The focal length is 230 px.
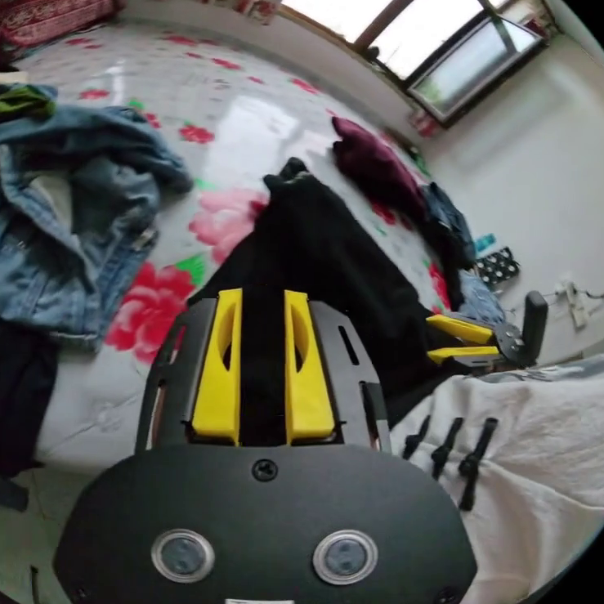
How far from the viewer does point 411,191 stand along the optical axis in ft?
2.315

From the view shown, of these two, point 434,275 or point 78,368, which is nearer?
point 78,368

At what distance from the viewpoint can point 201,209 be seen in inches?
12.25

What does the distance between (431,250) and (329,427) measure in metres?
0.974

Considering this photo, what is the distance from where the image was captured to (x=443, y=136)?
4.957 feet

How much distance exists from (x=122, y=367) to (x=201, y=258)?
170mm

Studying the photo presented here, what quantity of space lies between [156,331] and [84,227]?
16.5 cm

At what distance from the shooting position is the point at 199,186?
324mm

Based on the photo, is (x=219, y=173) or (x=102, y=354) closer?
(x=102, y=354)

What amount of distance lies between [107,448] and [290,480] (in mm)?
237

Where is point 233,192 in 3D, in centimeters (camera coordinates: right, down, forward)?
(-11.6, -19.2, 36.0)

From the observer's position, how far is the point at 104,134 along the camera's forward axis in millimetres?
161

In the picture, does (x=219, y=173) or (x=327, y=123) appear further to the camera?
(x=327, y=123)

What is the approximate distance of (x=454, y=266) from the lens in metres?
0.835

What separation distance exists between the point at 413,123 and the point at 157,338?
2.322 metres

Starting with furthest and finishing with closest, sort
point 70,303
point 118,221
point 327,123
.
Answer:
point 327,123 → point 118,221 → point 70,303

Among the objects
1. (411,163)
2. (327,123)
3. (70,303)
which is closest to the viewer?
(70,303)

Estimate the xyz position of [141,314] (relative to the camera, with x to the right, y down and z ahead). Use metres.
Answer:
(-0.180, 0.016, 0.218)

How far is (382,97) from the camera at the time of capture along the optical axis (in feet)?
4.284

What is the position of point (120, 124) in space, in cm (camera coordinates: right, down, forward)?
(-21.3, -21.7, 16.7)

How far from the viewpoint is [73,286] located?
15.3 cm

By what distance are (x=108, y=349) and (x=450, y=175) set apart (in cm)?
229.5

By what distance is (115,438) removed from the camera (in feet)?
0.512
